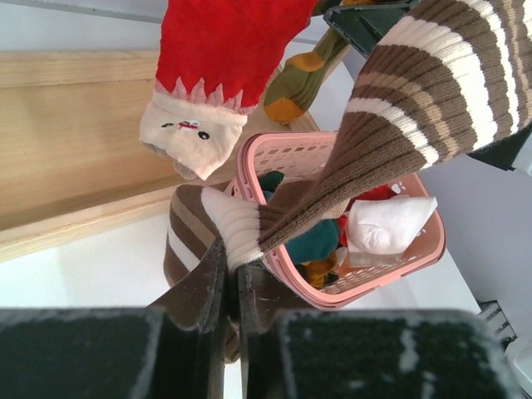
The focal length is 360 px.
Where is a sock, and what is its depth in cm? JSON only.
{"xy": [225, 37], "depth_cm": 21.1}
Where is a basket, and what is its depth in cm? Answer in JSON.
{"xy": [292, 153], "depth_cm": 45.8}
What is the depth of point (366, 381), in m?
0.03
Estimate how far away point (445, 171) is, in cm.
80.7
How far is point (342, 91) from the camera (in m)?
0.85
